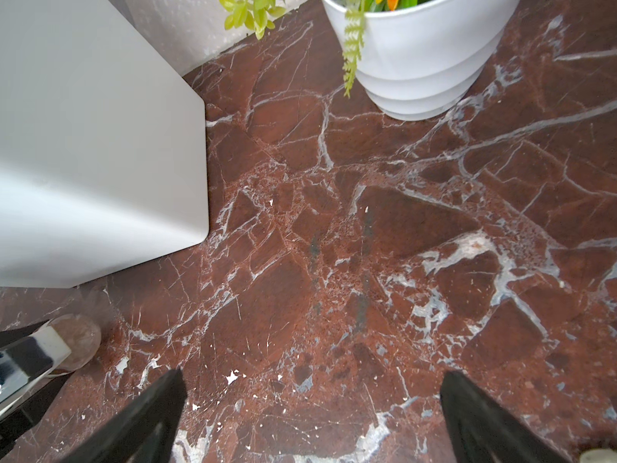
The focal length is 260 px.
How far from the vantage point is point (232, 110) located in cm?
33.6

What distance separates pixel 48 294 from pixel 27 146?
35.1 centimetres

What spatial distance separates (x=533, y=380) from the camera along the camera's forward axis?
0.546ft

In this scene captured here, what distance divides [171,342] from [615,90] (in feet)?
1.427

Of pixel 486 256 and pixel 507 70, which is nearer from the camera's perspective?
pixel 486 256

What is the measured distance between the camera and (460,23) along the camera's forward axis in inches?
5.44

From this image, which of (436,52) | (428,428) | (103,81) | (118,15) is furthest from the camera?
(118,15)

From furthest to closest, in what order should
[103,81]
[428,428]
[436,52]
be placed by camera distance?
[103,81] > [428,428] > [436,52]

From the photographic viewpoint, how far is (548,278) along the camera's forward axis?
17.6 cm

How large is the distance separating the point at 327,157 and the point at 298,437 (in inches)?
9.30

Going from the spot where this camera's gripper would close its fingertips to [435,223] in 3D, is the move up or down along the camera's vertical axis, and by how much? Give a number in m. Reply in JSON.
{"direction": "up", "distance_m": 0.057}

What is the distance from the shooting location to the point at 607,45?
0.195 metres

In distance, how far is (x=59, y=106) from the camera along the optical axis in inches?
7.36

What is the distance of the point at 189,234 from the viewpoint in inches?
10.97

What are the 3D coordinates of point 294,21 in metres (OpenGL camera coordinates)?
(-0.018, 0.248, -0.330)

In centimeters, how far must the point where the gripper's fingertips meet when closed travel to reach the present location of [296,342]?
14.5

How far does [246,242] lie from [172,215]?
7.6cm

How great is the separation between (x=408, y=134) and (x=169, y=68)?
0.917 ft

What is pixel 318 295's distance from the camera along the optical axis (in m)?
0.235

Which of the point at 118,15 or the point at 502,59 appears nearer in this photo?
the point at 502,59

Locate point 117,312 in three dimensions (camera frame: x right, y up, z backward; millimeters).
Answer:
(-240, -95, -329)

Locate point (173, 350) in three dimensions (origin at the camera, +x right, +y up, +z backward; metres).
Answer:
(-0.146, -0.121, -0.282)

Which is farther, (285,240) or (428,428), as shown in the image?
(285,240)

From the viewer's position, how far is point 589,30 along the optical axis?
20.2 cm

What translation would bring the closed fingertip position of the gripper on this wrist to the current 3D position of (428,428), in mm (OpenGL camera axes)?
(85, -78, -87)

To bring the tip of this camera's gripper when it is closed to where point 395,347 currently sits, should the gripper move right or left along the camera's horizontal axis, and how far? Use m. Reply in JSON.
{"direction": "right", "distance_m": 0.068}

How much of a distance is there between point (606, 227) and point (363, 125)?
19.2 cm
